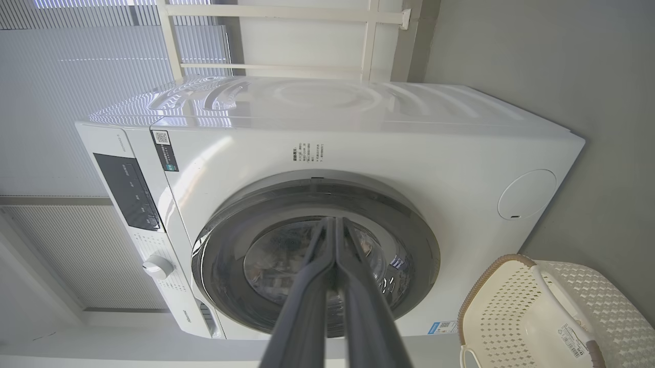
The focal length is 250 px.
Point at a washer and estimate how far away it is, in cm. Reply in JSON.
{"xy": [239, 156], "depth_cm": 35.1}
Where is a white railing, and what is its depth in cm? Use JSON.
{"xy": [367, 16], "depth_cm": 87.9}
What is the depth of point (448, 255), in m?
0.49
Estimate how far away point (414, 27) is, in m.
0.87
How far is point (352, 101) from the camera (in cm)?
44.3
